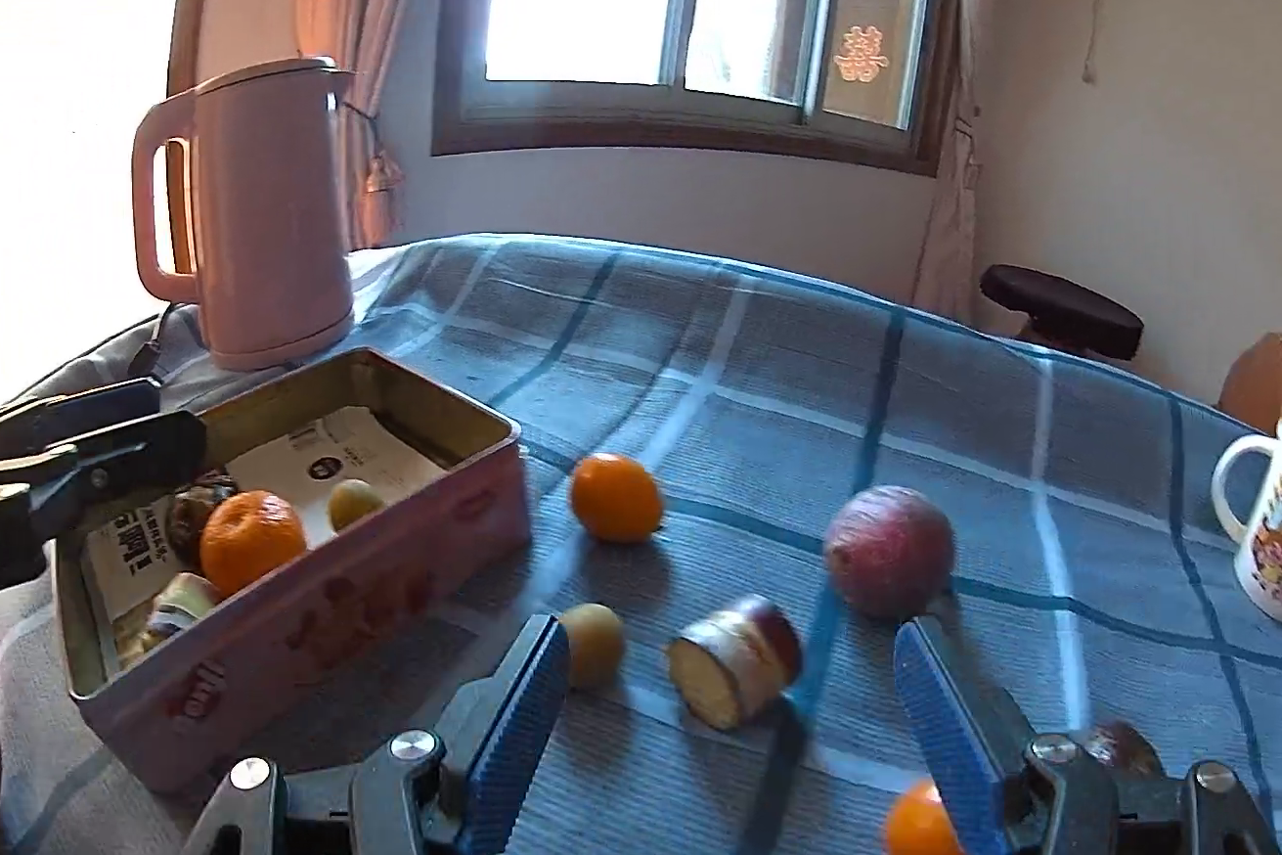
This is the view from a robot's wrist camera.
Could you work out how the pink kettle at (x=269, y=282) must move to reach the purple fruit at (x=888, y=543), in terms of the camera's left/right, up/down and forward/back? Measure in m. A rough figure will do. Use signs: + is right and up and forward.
[0.40, -0.17, -0.12]
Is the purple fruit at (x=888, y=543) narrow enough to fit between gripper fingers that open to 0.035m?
no
